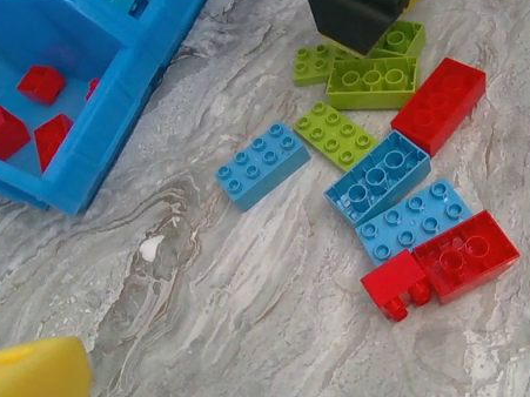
> Splitting the picture with one vertical line so the red lego at (433, 114) and the adjoining light blue brick at (275, 154) land on different sides, which side gets the adjoining light blue brick at (275, 154): right or left?
Left.
> Of the red lego at (433, 114) or the adjoining light blue brick at (275, 154), which one would someone be wrong to call the one on the left in this photo?
The red lego.
